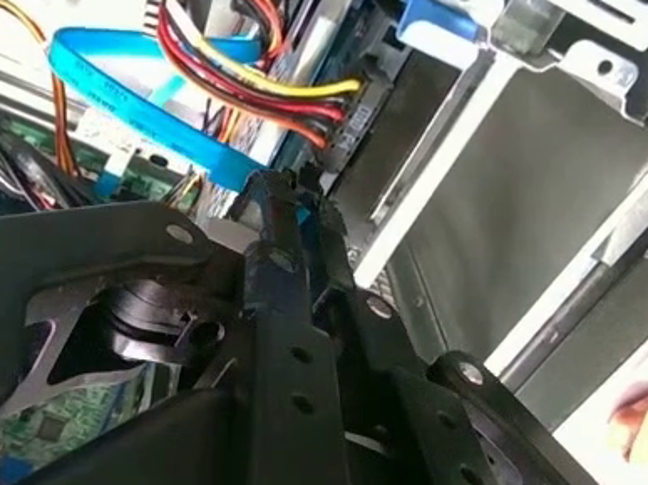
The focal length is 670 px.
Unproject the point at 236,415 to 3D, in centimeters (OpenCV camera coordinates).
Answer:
(-1.1, 2.2, 8.2)

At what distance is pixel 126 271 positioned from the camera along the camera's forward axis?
97 millimetres

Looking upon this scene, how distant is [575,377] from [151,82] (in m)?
0.216

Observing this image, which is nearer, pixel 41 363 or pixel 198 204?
pixel 41 363

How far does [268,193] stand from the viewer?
0.469ft

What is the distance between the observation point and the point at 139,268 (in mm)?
99

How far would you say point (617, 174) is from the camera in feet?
0.634

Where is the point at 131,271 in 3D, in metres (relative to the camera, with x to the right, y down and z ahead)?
(-0.029, 0.004, 0.098)

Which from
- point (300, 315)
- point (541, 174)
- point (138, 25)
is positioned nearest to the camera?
point (300, 315)

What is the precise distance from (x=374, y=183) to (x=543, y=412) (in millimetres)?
77

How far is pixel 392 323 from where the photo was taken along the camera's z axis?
126mm

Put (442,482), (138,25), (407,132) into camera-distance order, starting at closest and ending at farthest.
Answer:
(442,482) < (407,132) < (138,25)

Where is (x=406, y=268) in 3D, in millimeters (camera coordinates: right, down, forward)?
(36, 12, 302)

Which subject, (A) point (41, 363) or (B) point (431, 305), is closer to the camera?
(A) point (41, 363)

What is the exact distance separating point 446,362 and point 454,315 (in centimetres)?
13.4

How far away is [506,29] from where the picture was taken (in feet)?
0.502

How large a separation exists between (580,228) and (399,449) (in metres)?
0.132

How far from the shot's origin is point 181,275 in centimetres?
10.6

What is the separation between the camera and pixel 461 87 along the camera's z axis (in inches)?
6.19

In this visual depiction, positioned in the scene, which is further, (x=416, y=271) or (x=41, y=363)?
(x=416, y=271)

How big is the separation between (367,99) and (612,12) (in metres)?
0.049

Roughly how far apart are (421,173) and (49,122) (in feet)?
0.674

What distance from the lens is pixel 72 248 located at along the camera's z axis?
0.091 m
